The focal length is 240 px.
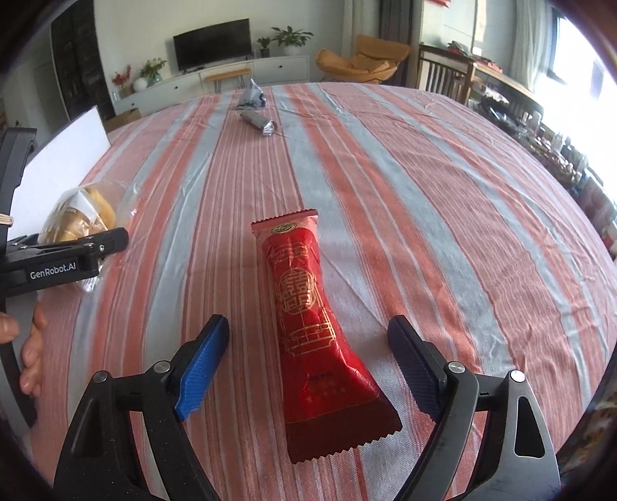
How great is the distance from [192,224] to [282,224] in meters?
0.082

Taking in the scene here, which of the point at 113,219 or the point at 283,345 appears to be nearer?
the point at 283,345

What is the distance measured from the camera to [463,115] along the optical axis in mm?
382

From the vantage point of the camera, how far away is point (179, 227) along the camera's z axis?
0.168m

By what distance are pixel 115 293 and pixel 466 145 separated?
0.447m

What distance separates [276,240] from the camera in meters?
0.124

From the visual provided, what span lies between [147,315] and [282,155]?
0.618 ft

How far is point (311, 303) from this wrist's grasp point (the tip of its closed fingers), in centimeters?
3.8

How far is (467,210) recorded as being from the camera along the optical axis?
0.176m

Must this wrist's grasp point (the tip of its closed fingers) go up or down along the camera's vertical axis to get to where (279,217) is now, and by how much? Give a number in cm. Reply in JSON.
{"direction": "up", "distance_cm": 5.9}

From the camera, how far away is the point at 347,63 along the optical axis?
159.8cm

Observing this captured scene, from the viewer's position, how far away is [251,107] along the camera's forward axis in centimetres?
33.5

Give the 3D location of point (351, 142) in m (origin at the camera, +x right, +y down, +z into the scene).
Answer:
(0.052, -0.129, 0.246)

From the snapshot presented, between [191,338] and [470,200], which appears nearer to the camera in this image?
[191,338]

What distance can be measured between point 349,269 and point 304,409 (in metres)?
0.087

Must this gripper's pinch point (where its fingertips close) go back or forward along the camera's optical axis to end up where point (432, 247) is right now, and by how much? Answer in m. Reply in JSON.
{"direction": "forward", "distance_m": 0.021}

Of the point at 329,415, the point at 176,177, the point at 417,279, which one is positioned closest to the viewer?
the point at 329,415

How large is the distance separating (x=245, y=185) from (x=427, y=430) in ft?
0.711

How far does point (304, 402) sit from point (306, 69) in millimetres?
2901

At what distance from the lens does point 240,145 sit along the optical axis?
247 mm

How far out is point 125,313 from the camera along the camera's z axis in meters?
0.122

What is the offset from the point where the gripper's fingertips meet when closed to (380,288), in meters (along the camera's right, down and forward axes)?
(0.043, -0.018, 0.004)

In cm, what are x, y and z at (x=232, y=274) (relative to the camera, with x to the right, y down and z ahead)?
(-4.4, 1.2, 14.0)

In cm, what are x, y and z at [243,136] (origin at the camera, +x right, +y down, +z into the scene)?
(-7.7, -14.8, 26.3)

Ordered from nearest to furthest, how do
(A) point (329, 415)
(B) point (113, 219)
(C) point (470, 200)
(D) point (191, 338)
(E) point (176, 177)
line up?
(A) point (329, 415)
(D) point (191, 338)
(B) point (113, 219)
(C) point (470, 200)
(E) point (176, 177)

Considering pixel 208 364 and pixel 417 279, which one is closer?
pixel 208 364

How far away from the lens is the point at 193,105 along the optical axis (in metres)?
0.398
